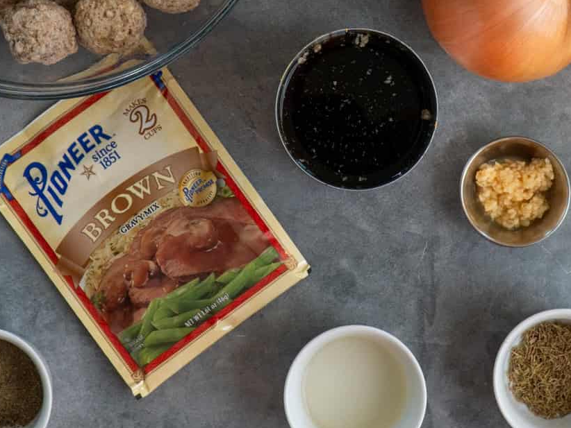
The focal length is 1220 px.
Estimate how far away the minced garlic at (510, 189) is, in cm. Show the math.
Endpoints: (474, 182), (554, 182)
Real size ≈ 4.3 cm
Apparent size = 554 - 474 = 80 px
Depth = focal length * real size / apparent size = 1220 * 4.3 / 80 = 65.6 cm
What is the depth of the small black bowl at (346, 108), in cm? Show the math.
Endpoints: (274, 108), (437, 108)
Real size ≈ 8.6 cm
Apparent size = 437 - 274 = 163 px
Depth = focal length * real size / apparent size = 1220 * 8.6 / 163 = 64.4 cm
